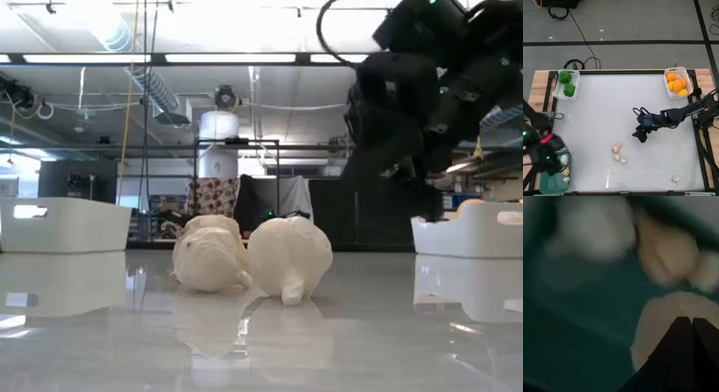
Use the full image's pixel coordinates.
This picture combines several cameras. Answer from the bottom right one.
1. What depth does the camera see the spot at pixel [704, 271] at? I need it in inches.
10 inches
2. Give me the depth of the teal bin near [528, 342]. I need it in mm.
229 millimeters
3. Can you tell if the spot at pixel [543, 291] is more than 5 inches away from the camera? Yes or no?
yes
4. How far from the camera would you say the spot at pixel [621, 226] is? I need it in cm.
21 centimeters
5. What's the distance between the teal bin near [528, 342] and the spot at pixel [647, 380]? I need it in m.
0.18 meters
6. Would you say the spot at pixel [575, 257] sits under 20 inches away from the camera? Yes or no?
yes
